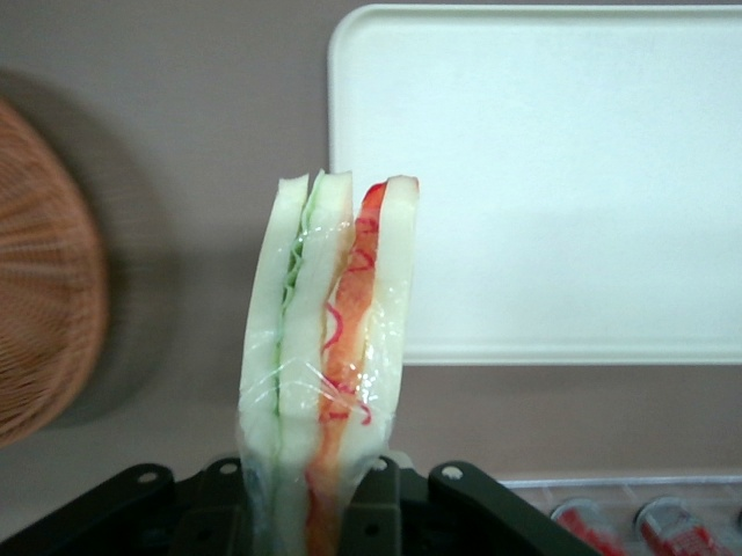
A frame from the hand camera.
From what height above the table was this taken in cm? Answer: The camera is 35.7 cm above the table.
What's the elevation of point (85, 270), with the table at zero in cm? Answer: Relative to the table, the height of point (85, 270) is 6.0 cm.
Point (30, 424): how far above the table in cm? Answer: Relative to the table, the height of point (30, 424) is 5.8 cm.
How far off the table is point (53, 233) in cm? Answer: Relative to the table, the height of point (53, 233) is 1.7 cm.
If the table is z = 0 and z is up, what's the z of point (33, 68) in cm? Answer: Measured up from the table, point (33, 68) is at 0.0 cm.
